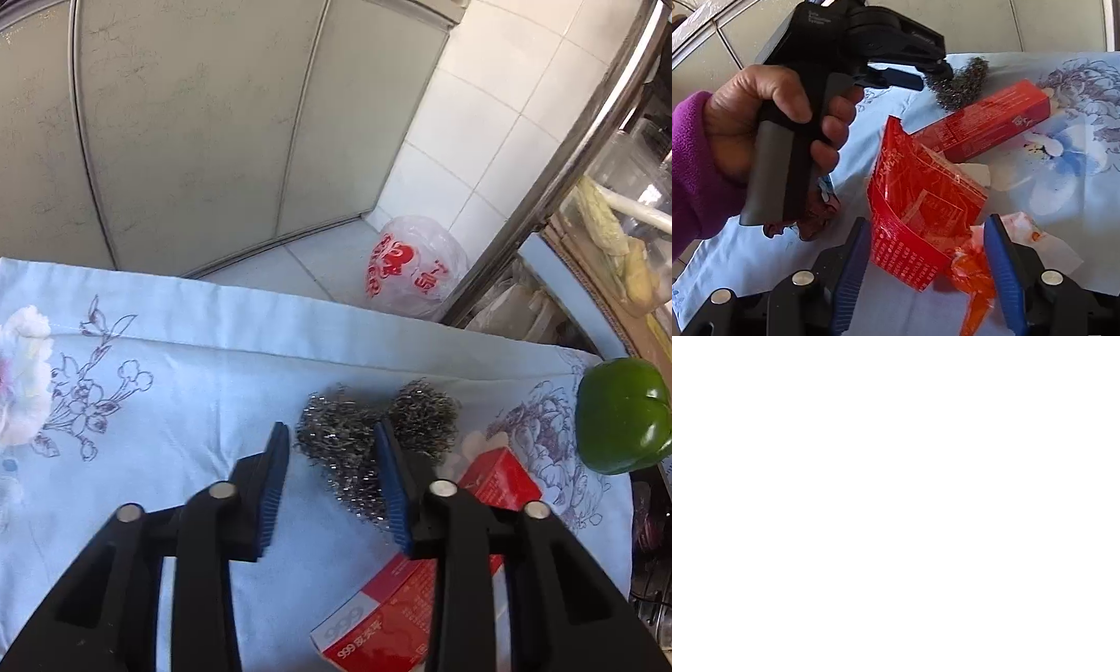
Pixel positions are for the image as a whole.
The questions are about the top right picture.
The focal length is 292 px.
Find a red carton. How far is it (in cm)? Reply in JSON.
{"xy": [987, 121], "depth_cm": 23.0}
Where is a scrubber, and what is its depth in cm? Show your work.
Pixel: (966, 84)
Endpoints: (935, 96), (988, 73)
Span in the image = sqrt((988 - 935)^2 + (96 - 73)^2) = 58 px
Actual span ≈ 5.8 cm
Depth = focal length * actual span / span in the image = 292 * 5.8 / 58 = 29.2 cm
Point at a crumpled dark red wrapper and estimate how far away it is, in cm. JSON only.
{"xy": [820, 217], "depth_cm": 22.9}
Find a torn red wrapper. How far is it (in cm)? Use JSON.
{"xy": [921, 209], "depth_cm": 16.7}
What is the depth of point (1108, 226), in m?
0.153
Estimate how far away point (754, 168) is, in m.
0.145
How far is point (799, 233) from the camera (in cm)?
23.7
